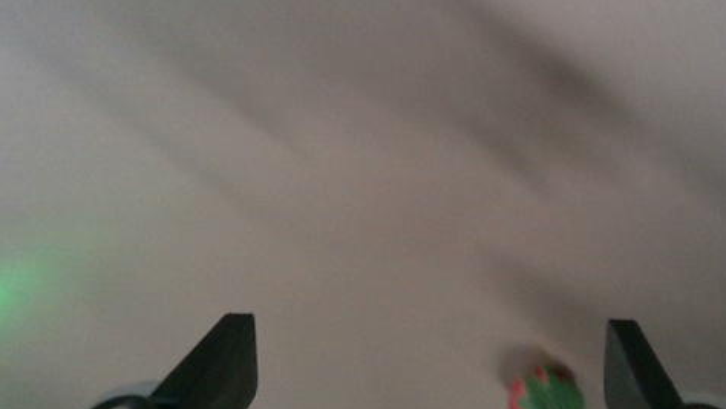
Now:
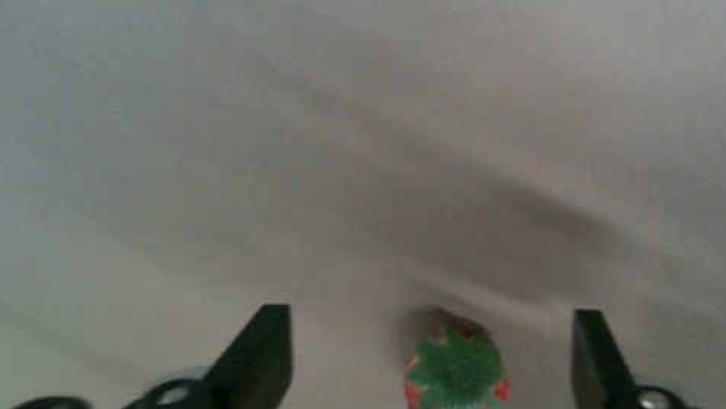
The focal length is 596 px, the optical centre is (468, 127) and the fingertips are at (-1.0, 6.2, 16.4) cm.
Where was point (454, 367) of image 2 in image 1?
[551, 402]
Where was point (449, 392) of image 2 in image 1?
out of view
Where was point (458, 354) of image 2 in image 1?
[554, 391]
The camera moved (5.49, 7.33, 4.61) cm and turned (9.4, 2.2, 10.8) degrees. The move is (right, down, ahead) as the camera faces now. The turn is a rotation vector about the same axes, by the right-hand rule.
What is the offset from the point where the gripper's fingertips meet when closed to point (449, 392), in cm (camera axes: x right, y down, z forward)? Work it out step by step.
In image 1: out of view, so can't triangulate
Depth by eye ~ 16.8 cm
Right of the camera = (x - centre x) * depth / focal length = (449 - 468) * 16.8 / 596 = -0.5 cm
Down from the camera = (y - centre y) * depth / focal length = (392 - 127) * 16.8 / 596 = 7.5 cm
Offset = (right, down, depth) - fingertips = (-0.5, 7.5, 16.8) - (-1.0, 6.2, 16.4) = (0.5, 1.3, 0.4) cm
If I closed now, would that point be between the fingertips? maybe
